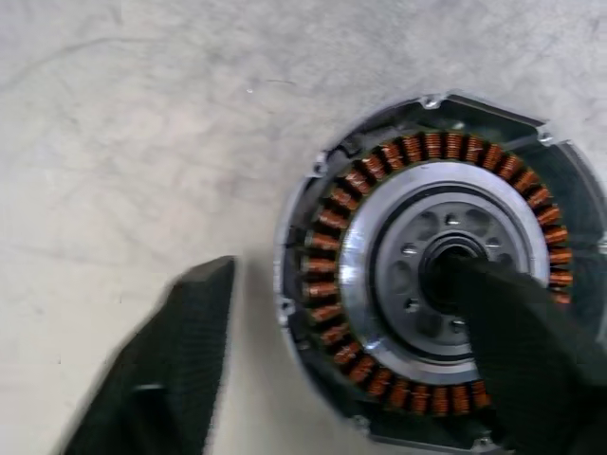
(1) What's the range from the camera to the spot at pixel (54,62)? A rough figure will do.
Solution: approximately 11 centimetres
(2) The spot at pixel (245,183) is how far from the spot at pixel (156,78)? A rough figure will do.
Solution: approximately 4 centimetres
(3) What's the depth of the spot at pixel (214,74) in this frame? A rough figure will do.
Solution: approximately 12 centimetres
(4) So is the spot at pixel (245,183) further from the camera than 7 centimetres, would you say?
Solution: yes
